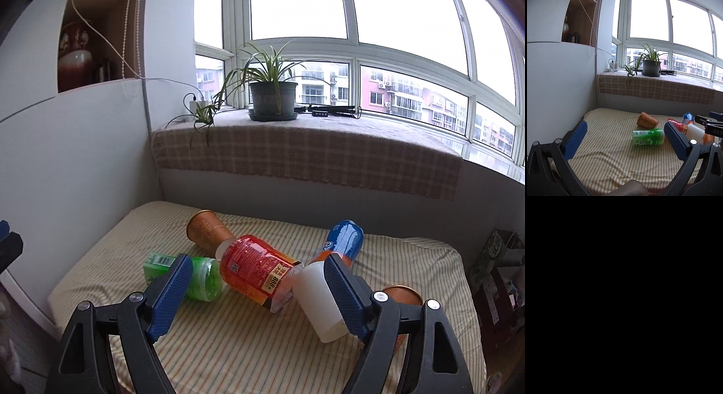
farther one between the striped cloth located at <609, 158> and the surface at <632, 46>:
The surface at <632, 46>.
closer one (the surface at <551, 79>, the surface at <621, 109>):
The surface at <551, 79>.
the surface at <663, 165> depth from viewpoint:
22.3 centimeters.
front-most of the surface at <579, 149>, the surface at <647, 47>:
The surface at <579, 149>.
